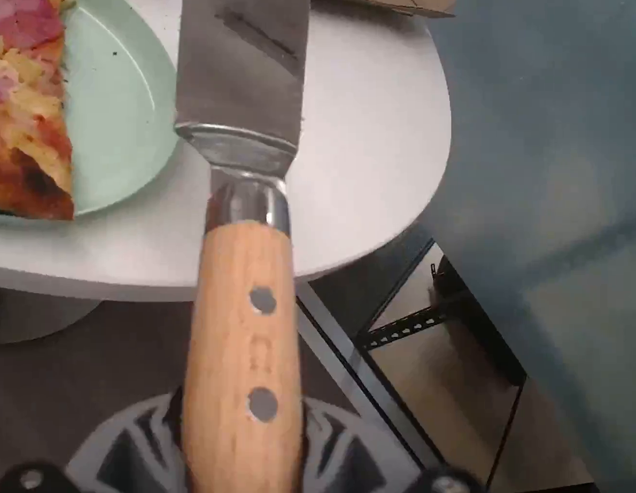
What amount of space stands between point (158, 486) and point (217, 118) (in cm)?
10.2

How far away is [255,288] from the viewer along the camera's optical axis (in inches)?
4.50

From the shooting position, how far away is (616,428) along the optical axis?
36.57 inches

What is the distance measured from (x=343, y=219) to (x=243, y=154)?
8.13 inches

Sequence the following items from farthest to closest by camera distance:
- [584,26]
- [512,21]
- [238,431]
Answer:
[512,21], [584,26], [238,431]

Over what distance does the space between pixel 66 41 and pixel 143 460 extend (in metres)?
0.253

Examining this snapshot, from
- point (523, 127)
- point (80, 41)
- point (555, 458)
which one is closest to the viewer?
point (80, 41)

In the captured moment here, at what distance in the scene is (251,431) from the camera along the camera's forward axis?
9.3cm

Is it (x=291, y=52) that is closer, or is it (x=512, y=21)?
(x=291, y=52)

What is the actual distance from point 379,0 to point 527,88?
0.401 meters

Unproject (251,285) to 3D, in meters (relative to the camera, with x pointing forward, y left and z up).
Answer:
(0.114, 0.016, -0.009)

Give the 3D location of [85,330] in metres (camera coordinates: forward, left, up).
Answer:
(0.830, 0.435, -0.158)

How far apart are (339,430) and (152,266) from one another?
0.154m

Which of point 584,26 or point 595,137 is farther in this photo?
point 595,137

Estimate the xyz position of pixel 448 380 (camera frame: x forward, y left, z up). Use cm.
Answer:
(150.5, -41.5, -41.5)

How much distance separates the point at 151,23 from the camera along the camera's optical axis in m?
0.304

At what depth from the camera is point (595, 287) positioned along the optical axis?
2.810 feet

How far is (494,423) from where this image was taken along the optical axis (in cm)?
157.0

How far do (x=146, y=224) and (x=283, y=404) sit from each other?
0.531 feet

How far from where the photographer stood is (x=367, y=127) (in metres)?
0.431

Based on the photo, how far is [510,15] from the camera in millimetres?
765

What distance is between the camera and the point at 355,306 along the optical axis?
142.1cm

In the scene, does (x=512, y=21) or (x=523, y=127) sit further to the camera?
(x=523, y=127)
